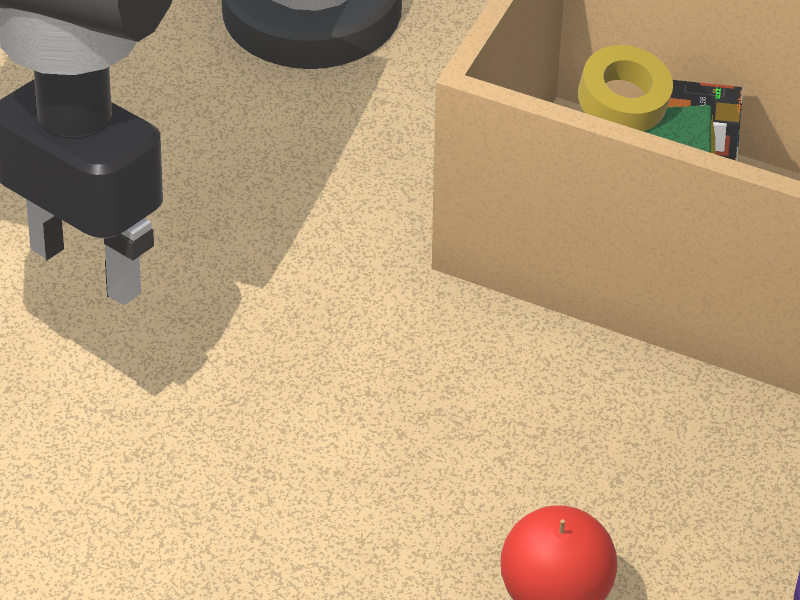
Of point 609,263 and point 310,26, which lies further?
point 310,26

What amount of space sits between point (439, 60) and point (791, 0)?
291mm

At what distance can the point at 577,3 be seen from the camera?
163.9 cm

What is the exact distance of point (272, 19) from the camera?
171.6 cm

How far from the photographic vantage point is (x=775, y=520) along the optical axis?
146.6 cm

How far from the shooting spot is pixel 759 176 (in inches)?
56.06

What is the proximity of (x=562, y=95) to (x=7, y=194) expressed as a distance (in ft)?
1.299

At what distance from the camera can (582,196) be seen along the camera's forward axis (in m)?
1.491

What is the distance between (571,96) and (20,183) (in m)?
0.470

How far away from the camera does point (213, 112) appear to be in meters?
1.703

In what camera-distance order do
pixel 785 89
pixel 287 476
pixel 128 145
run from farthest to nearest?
pixel 785 89 → pixel 287 476 → pixel 128 145

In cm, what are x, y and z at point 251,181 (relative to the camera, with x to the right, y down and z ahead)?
(-10.2, -8.2, 165.7)

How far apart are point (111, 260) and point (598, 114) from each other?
0.331 m

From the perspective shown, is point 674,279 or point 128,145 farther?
point 674,279

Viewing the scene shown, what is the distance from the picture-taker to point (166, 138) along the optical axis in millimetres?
1685

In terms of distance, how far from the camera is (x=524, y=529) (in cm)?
139.1

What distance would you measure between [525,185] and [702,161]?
127 millimetres

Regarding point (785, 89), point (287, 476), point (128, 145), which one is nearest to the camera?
point (128, 145)

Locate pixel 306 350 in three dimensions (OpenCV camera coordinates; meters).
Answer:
(-0.061, 0.033, 1.556)

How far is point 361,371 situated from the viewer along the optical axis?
1.544m

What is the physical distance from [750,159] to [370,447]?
1.195 feet

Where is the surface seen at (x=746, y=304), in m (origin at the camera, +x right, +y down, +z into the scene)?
(0.216, 0.003, 1.495)

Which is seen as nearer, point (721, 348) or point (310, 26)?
point (721, 348)
